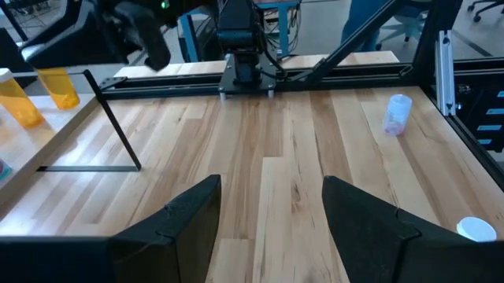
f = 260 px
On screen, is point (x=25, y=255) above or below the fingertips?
below
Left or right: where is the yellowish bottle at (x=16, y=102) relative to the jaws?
left
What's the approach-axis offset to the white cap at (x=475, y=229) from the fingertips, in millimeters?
96 mm
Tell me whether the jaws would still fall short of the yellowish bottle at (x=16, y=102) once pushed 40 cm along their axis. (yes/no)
no
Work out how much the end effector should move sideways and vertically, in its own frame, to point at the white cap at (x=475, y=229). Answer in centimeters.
19.4 cm to the right, 9.9 cm down
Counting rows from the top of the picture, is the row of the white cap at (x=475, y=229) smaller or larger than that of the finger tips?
larger
